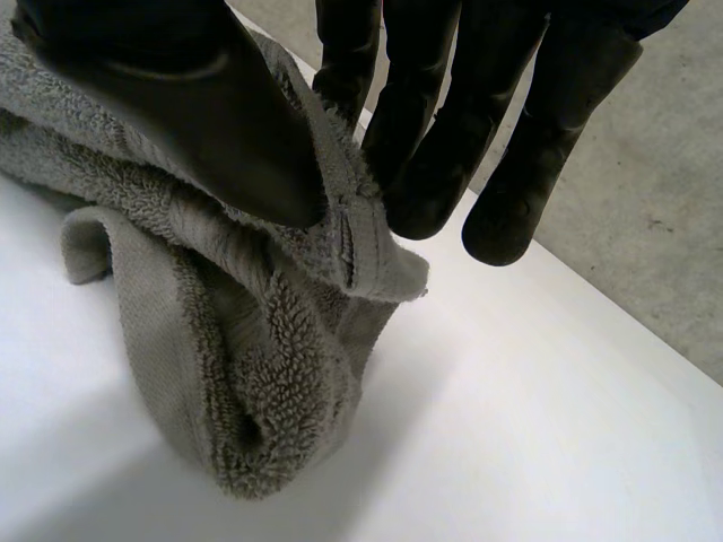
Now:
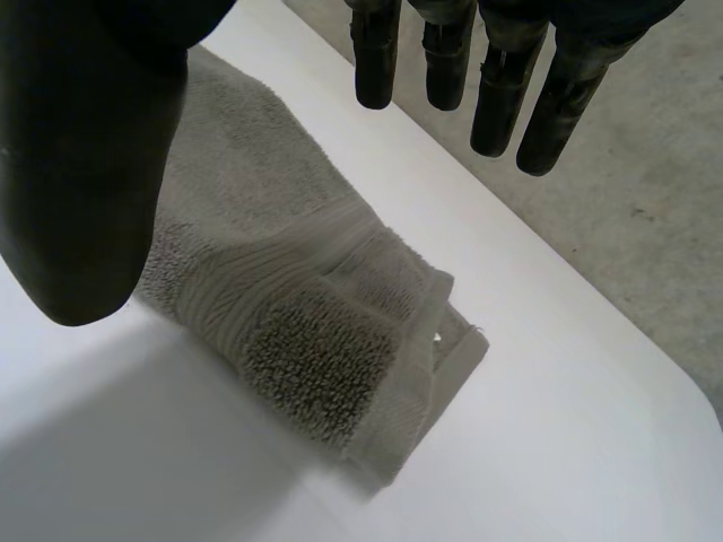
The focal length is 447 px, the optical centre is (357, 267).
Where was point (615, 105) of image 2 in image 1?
[618, 118]
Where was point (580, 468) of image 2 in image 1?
[613, 477]
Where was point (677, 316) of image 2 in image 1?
[712, 331]
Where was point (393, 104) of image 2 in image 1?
hidden
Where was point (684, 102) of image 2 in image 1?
[689, 109]
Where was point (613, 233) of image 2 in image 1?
[632, 247]
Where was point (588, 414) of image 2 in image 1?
[618, 424]
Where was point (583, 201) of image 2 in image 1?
[596, 216]
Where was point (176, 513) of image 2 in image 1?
[137, 486]
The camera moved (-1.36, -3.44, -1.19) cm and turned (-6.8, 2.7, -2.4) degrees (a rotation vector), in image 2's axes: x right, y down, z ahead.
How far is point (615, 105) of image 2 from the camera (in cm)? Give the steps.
Match in image 1: (618, 118)
Lens distortion: small
With the camera's turn undone = (618, 118) rotated by (6.8, -2.7, 2.4) degrees = (609, 72)
Parallax in y = 72 - 105 = -33 px
Pixels from centre = 72 - 267 = -195 px
Depth = (focal length × move down - pixels from centre × move ahead) / parallax = (447 × (-3.44) - (-195) × (-1.19)) / (-33) = (-1537.68 - 232.05) / (-33) = -1769.73 / (-33) = 53.6 cm
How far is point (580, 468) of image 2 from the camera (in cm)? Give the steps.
Match in image 1: (613, 477)
Lens distortion: small
With the camera's turn undone = (613, 477) rotated by (6.8, -2.7, 2.4) degrees = (567, 420)
Parallax in y = 420 - 468 = -48 px
Pixels from centre = 420 - 267 = 153 px
Depth = (focal length × move down - pixels from centre × move ahead) / parallax = (447 × (-3.44) - 153 × (-1.19)) / (-48) = (-1537.68 - (-182.07)) / (-48) = -1355.61 / (-48) = 28.2 cm
